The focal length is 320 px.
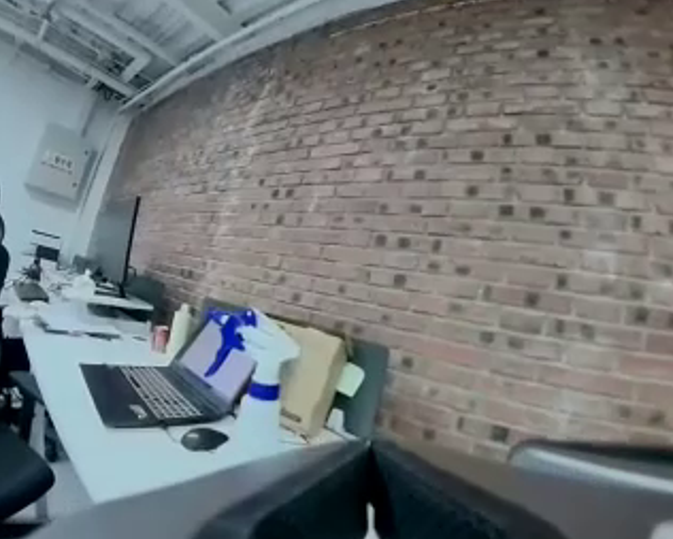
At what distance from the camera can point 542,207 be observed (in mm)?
750

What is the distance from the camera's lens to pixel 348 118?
119.9 centimetres

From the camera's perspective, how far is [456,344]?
795 mm

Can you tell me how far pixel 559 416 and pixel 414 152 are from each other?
2.860 feet

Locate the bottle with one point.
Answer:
[265,388]

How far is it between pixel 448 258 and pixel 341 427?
532mm

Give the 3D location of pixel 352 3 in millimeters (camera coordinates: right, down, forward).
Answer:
(58, -1330, 1347)

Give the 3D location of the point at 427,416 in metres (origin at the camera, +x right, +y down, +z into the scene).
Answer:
(0.238, 0.393, 0.788)

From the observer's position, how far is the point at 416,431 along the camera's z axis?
2.598 feet

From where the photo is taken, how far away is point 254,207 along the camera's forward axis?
4.488 feet

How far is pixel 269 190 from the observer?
1339 millimetres

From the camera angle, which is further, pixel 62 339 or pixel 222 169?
pixel 222 169

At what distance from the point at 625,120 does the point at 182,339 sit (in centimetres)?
155.2

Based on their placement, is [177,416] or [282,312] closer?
[177,416]

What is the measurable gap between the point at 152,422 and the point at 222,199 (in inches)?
46.45

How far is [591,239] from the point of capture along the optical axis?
666mm

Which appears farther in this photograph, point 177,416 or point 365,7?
point 365,7

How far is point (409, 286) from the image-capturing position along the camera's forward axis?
0.905 metres
